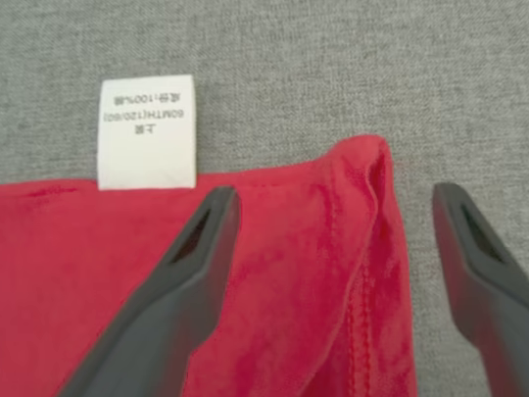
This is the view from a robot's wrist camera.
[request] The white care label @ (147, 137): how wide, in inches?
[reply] Something like 1.0 inches.
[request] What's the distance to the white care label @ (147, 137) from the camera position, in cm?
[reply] That's 13.4 centimeters.
